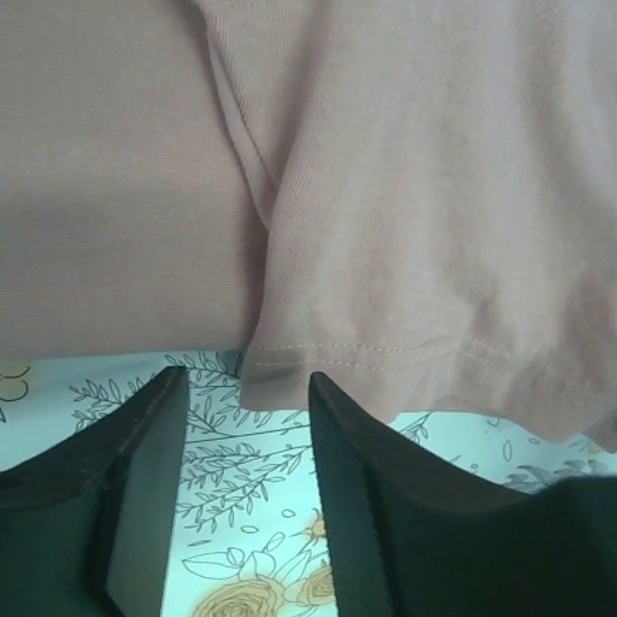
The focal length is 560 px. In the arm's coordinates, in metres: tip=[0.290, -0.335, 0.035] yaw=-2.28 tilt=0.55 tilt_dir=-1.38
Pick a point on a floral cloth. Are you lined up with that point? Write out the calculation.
Floral cloth: at (248, 576)
Going straight down, the gripper lands at: (228, 361)
Offset right in the picture: about 0.010 m
Offset up in the picture: about -0.105 m
Picture right, in the arm's axes = (cos(yaw), sin(yaw)) = (cos(-2.28), sin(-2.28)) = (-0.651, -0.759)
Picture up, in the arm's axes = (-sin(yaw), cos(yaw)) = (0.759, -0.651)
Move = offset right * picture right + offset up * picture up = 0.010 * (-0.651, -0.759) + (-0.105) * (0.759, -0.651) = (-0.086, 0.061) m
Goal = tip + move = (0.290, -0.335) + (-0.086, 0.061) = (0.204, -0.274) m
Length of the move = sqrt((-0.086)^2 + 0.061^2) = 0.105 m
Lined up (within 0.02 m)? 0.105 >= 0.02, so no
